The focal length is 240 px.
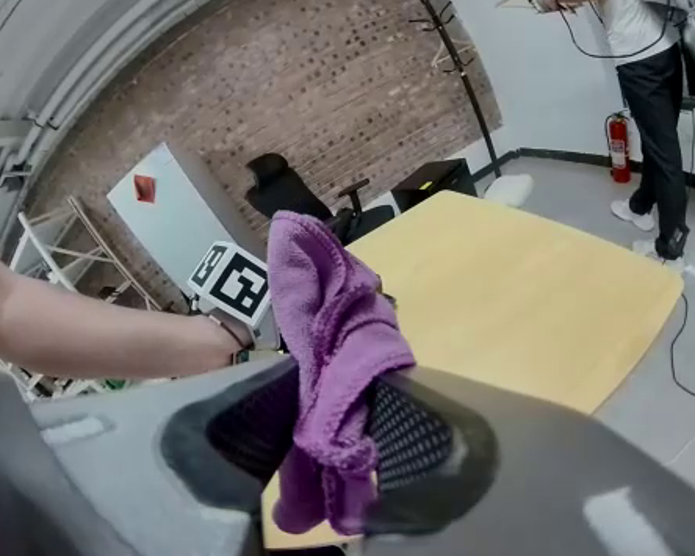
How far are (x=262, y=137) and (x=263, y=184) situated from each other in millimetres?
631

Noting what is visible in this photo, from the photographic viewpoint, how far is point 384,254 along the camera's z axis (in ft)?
1.845

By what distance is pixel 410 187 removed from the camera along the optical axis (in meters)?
1.445

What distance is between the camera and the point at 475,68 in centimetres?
155.1

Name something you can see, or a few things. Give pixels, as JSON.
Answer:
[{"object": "purple cloth", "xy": [334, 351]}]

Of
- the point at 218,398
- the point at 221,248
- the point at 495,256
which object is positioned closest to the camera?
the point at 218,398

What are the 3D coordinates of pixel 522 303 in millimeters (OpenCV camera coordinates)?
(241, 40, 292)

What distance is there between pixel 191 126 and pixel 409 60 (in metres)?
1.858

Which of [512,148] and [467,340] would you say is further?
[512,148]

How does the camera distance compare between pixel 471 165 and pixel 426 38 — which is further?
pixel 471 165

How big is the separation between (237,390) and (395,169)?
211.0 cm

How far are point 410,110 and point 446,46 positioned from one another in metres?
0.600

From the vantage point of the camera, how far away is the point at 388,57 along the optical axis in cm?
140.6

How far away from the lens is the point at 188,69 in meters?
1.143

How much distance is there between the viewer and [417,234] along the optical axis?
22.11 inches

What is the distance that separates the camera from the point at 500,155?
2.004 metres

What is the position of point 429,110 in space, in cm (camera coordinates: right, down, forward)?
(73.9, -142.0, 168.6)

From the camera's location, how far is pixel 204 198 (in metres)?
1.179
